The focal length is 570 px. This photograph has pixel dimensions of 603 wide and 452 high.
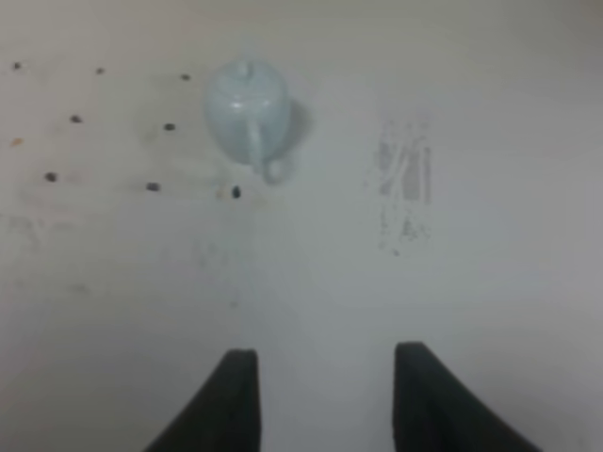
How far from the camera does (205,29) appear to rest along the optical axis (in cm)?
60.3

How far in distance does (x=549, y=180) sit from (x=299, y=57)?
0.264 metres

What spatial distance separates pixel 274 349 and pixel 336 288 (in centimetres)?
6.5

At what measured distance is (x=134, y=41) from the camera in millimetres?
588

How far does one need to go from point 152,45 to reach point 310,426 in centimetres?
41.4

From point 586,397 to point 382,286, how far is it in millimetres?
148

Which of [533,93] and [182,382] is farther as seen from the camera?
[533,93]

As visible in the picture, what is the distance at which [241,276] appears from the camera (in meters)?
0.421

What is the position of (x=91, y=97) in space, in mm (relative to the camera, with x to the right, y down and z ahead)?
(-197, -121, 537)

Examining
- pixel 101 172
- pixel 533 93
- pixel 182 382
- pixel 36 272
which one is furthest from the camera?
pixel 533 93

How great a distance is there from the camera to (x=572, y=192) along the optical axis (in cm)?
47.6

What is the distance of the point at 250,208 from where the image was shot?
0.460m

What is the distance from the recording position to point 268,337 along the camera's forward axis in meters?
0.392

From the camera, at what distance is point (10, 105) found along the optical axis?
529 mm

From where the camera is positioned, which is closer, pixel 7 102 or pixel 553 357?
pixel 553 357

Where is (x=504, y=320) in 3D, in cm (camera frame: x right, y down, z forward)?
(14.0, 6.5, 40.3)

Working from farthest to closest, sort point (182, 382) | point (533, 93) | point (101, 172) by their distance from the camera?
1. point (533, 93)
2. point (101, 172)
3. point (182, 382)

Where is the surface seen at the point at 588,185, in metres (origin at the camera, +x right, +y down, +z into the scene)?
(0.235, -0.034, 0.480)

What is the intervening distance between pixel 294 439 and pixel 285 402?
0.92 inches

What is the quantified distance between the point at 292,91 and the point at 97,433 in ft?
1.111

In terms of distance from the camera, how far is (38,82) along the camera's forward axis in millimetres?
549

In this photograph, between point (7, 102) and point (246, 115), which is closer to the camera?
point (246, 115)

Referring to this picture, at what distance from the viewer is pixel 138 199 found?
46.4cm
